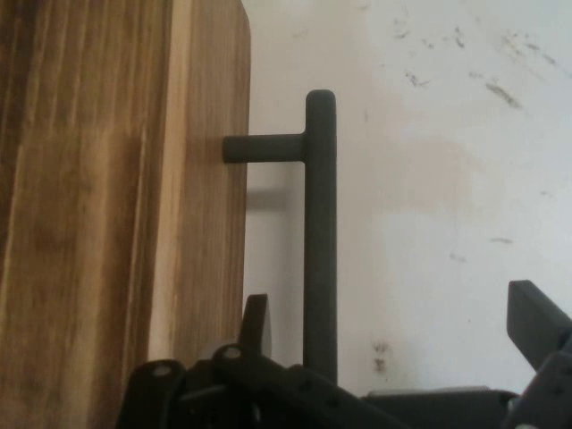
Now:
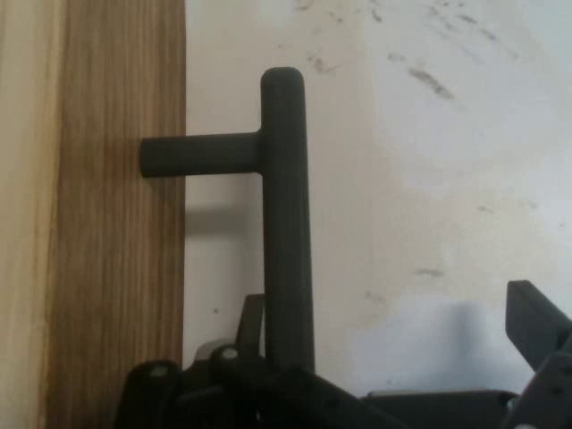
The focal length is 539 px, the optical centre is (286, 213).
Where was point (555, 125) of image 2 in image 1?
out of view
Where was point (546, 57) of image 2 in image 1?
out of view
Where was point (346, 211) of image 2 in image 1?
[434, 192]
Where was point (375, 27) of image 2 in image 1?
[459, 51]
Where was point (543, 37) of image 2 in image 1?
out of view
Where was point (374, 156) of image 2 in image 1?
[457, 151]
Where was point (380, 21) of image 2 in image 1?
[463, 47]
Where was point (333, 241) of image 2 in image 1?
[424, 215]
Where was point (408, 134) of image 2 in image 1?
[484, 135]
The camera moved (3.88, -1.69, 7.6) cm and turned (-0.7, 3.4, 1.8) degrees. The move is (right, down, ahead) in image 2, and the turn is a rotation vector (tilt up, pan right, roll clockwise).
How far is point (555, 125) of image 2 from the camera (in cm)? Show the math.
Same point in image 1: out of view, so can't triangulate
Depth by eye ≈ 23.2 cm
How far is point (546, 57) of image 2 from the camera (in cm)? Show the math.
Same point in image 1: out of view, so can't triangulate
Depth by eye ≈ 23.9 cm
